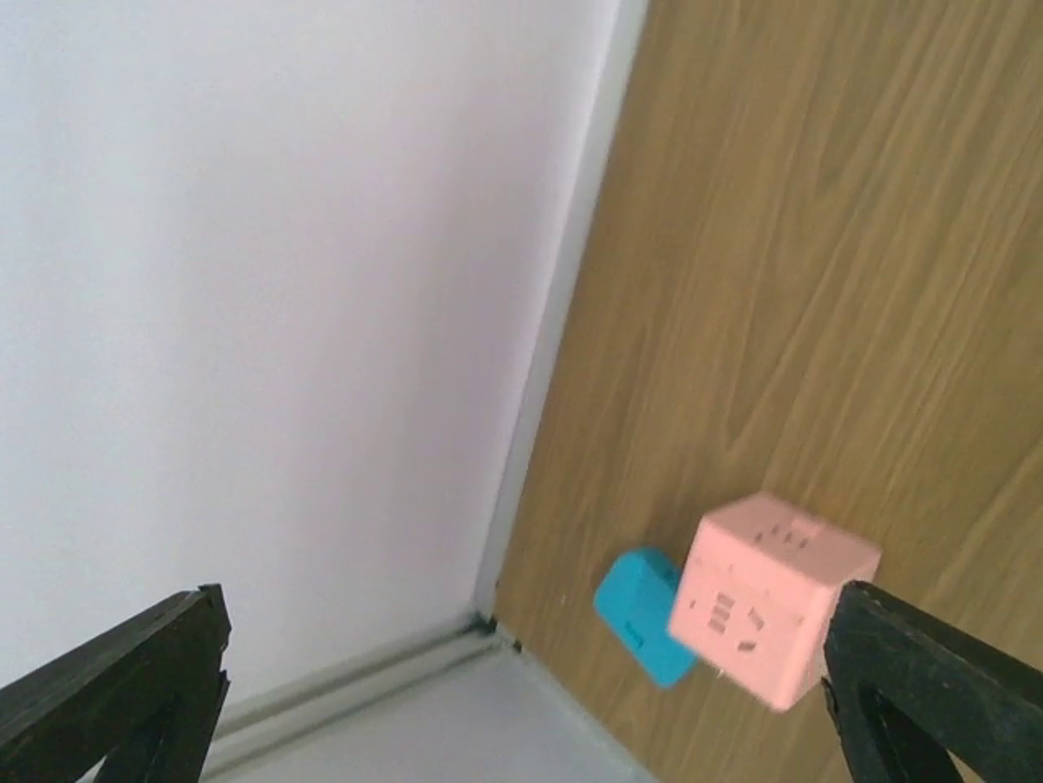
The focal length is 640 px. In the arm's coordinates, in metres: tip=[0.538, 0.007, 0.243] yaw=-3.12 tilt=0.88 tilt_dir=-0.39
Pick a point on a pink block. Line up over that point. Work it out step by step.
Pink block: pixel (770, 566)
Where the gripper would land: (962, 429)
Error right in the image ~ -0.047 m
Error up in the image ~ -0.052 m
Image right, in the arm's axes = (cos(yaw), sin(yaw)) = (cos(-3.12), sin(-3.12)) = (-1.000, -0.022)
Image up, in the arm's axes = (-sin(yaw), cos(yaw)) = (0.022, -1.000)
Move = error right * image right + error up * image up = -0.047 * (-1.000, -0.022) + (-0.052) * (0.022, -1.000) = (0.046, 0.053) m
Goal = tip + move = (0.538, 0.007) + (0.046, 0.053) = (0.584, 0.060) m
Length of the move = sqrt(0.046**2 + 0.053**2) = 0.070 m
Lined up before moving (within 0.02 m)? 0.070 >= 0.02, so no
